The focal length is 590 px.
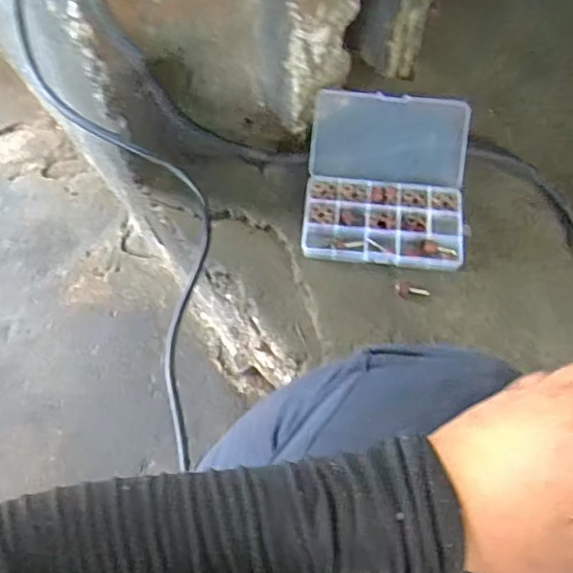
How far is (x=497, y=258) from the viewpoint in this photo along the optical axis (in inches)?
25.15

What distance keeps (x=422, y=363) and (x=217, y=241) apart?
13.87 inches

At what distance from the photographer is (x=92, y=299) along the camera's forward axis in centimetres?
86.9

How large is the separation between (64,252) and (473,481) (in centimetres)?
78.2

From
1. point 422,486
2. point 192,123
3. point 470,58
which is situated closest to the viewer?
point 422,486

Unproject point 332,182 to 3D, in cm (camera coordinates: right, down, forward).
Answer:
(5.2, -11.9, 67.2)

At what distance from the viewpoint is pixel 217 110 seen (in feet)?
2.247

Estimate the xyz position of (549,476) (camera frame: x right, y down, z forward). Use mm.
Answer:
(105, 76, 237)

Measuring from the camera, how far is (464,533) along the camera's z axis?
0.244 meters

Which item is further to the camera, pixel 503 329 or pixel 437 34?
pixel 437 34

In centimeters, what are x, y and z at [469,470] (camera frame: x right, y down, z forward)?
(7.8, 7.8, 25.1)

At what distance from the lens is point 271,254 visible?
2.179 feet

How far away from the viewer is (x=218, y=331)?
2.797ft

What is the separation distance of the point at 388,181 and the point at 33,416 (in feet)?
1.842

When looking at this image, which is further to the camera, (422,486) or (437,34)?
(437,34)

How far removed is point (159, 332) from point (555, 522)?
68.0cm

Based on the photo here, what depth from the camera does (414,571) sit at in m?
0.244

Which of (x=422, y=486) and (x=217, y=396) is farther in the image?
(x=217, y=396)

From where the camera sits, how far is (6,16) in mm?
872

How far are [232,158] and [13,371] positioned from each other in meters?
0.436

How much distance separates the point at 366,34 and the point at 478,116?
17.4 centimetres

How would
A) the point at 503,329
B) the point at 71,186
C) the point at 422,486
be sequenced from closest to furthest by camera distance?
the point at 422,486 < the point at 503,329 < the point at 71,186

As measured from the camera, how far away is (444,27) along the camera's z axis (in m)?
0.778
